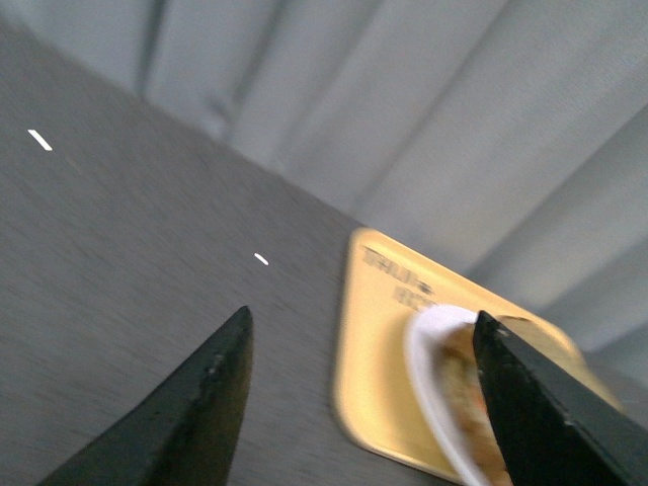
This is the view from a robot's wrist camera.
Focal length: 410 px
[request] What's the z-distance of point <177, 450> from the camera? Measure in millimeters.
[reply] 62 mm
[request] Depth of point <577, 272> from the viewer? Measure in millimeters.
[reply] 441 mm
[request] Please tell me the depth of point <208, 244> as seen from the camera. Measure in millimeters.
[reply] 324 mm
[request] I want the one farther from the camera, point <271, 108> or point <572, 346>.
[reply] point <572, 346>
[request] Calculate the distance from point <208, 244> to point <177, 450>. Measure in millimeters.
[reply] 273 mm
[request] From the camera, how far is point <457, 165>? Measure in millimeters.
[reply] 384 mm
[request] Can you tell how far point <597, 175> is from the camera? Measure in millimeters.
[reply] 377 mm
